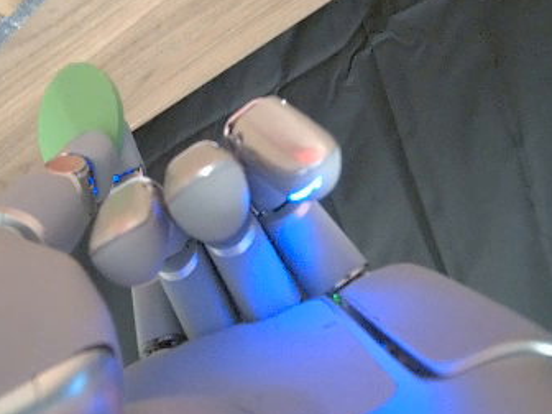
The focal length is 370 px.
* **camera depth of the spot at (521, 87):** 50.6 cm.
* **camera depth of the spot at (385, 354):** 7.1 cm.
* **camera depth of the spot at (337, 82):** 53.9 cm.
* **camera depth of the spot at (240, 4):** 43.7 cm.
* **camera depth of the spot at (94, 84):** 12.4 cm.
* **camera depth of the spot at (235, 347):** 7.7 cm.
* **the spot at (235, 347) distance from the spot at (94, 84):** 10.1 cm.
